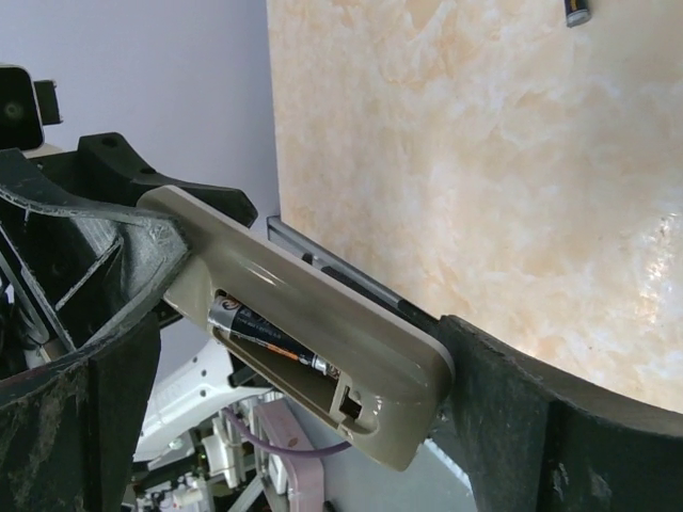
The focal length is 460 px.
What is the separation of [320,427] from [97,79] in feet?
1.899

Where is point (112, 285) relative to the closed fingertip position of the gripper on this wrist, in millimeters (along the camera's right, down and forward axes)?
(-75, -10, 25)

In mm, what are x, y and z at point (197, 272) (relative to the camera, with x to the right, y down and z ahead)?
(-49, 6, 156)

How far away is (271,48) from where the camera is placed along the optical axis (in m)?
0.609

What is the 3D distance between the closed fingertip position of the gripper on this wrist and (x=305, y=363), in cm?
1.3

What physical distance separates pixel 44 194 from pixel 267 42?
0.555m

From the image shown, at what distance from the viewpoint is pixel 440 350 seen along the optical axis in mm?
129

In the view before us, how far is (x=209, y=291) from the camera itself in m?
0.154

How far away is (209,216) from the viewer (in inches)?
6.24

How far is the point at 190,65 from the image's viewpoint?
2.042ft

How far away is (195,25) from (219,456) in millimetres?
1123

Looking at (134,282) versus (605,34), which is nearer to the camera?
(134,282)

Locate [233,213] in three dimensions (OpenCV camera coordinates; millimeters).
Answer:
(-41, -16, 170)

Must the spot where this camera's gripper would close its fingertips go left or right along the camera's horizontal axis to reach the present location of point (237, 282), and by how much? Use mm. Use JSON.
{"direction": "left", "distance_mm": 20}

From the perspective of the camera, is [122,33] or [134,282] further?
[122,33]

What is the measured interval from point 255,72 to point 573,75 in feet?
1.669

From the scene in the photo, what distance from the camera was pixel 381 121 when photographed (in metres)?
0.419

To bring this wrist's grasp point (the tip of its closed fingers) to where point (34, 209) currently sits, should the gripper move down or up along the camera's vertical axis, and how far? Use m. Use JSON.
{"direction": "up", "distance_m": 0.040}

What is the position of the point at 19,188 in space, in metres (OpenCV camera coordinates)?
(-0.132, -0.028, 0.179)

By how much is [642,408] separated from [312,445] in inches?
28.16

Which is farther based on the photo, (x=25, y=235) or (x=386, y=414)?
(x=25, y=235)

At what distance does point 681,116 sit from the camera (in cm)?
21.4

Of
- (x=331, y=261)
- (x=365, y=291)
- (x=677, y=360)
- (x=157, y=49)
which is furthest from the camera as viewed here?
(x=157, y=49)

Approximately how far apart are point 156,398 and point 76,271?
32.6 centimetres

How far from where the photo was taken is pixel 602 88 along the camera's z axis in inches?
9.54

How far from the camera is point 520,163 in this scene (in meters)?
0.295

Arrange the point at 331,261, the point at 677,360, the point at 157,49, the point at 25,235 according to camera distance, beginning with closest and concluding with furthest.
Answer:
the point at 25,235 < the point at 677,360 < the point at 331,261 < the point at 157,49
